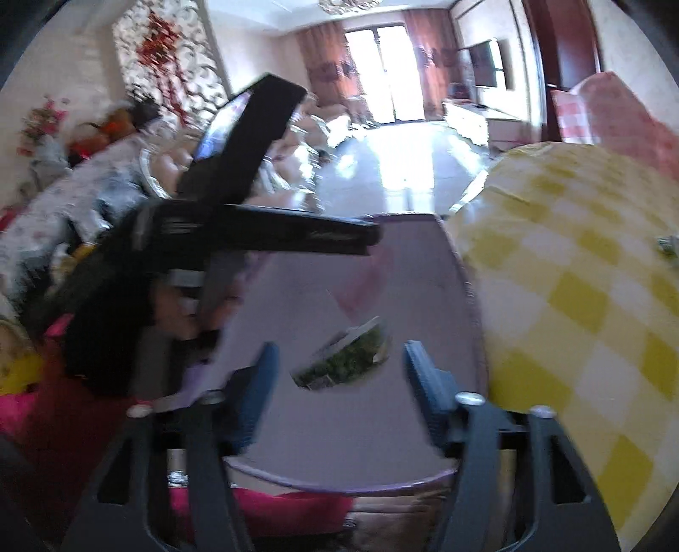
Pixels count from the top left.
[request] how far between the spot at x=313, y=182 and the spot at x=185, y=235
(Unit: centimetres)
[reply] It's about 275.8 centimetres.
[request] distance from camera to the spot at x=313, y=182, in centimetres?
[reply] I'd estimate 265.7 centimetres.
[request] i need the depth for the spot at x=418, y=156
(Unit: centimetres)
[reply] About 277.7 centimetres.
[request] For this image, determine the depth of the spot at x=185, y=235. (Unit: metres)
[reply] It's about 0.112 metres away.
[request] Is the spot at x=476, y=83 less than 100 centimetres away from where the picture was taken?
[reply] No
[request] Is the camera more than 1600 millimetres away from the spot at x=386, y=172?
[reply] Yes
